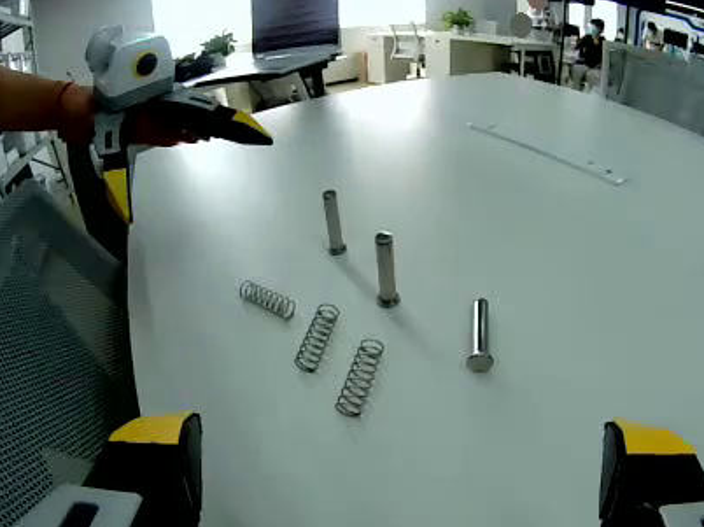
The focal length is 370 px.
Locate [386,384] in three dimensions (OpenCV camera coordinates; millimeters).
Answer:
(20, 75, 220)

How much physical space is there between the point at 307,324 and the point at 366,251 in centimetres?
9.7

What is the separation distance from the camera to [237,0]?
128.49 inches

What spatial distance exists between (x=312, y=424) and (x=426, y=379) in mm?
75

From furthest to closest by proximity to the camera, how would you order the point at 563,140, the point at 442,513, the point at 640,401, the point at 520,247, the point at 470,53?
the point at 470,53 > the point at 563,140 > the point at 520,247 > the point at 640,401 > the point at 442,513

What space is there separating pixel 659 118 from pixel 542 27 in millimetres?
3516

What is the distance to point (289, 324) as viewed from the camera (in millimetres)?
269

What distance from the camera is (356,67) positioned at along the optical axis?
436.9 cm

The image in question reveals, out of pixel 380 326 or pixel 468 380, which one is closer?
pixel 468 380

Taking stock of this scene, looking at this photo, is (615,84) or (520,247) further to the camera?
(615,84)

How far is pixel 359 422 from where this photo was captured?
0.20 meters

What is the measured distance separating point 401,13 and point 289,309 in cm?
518.7

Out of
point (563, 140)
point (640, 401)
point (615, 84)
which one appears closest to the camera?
point (640, 401)

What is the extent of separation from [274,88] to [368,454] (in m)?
2.54

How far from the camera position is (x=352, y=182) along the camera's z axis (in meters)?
0.45

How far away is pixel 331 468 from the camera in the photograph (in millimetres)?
179

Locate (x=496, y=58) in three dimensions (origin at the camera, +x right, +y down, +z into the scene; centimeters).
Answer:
(159.6, -233.6, 352.9)

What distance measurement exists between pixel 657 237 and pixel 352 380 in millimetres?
351

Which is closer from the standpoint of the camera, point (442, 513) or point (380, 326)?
point (442, 513)

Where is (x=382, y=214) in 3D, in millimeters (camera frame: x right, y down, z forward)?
(31, -50, 380)

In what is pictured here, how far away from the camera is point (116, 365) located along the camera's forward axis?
0.26 meters

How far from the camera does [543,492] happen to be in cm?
14.7

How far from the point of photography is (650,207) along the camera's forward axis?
347mm
